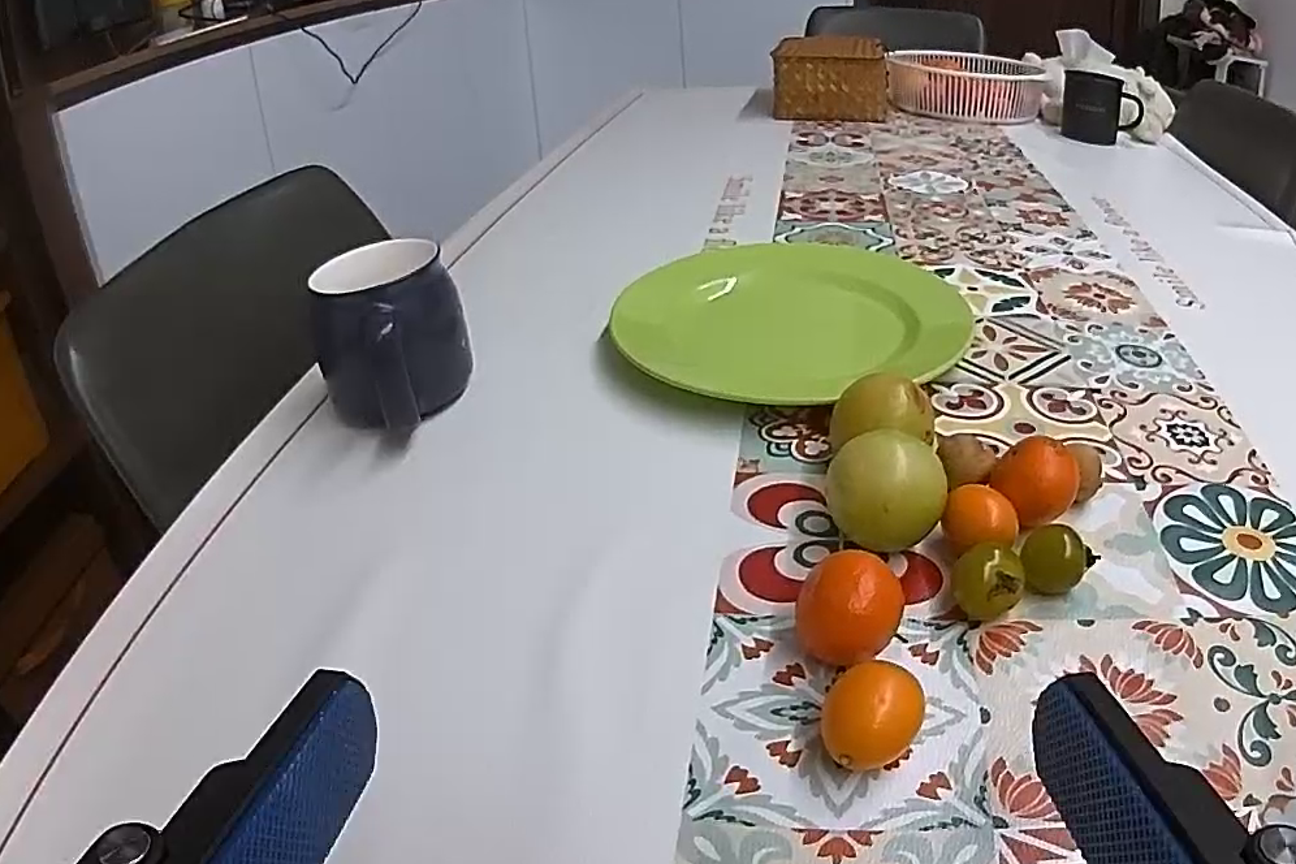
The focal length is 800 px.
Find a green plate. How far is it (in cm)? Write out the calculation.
Position in the image: (767, 322)
Edges: (609, 324), (971, 324)
Apparent size = 971 − 609 = 362 px
Physical size ≈ 21.9 cm
Distance = focal length × physical size ÷ apparent size = 800 × 21.9 ÷ 362 = 48.4 cm
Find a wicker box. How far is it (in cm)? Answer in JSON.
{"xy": [817, 74], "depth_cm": 100.6}
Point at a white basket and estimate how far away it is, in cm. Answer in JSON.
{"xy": [925, 80], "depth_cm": 104.2}
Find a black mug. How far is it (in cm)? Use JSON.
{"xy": [1092, 104], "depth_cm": 93.7}
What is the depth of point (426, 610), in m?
0.32
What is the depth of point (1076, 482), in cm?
32.1
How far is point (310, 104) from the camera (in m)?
1.13
